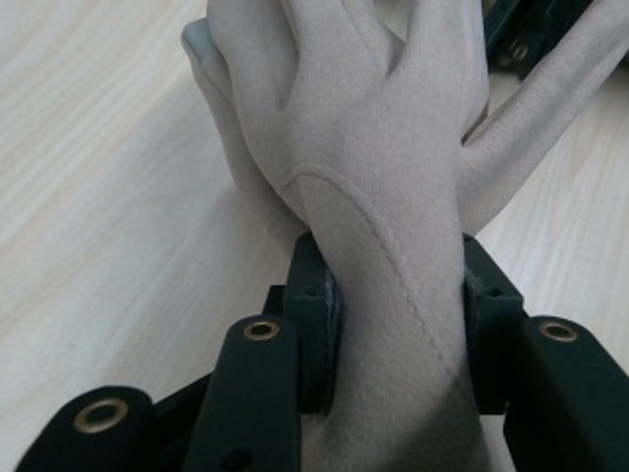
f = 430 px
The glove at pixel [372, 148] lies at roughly 90 millimeters from the camera.
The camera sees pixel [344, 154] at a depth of 90 millimeters.
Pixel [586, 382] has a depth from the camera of 58 millimeters.
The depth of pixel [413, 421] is 75 millimeters.
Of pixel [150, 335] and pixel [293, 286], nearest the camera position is pixel [293, 286].
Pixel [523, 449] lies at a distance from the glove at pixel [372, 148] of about 62 millimeters.
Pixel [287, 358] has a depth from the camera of 67 millimeters.
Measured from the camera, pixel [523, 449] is 68 millimeters away.
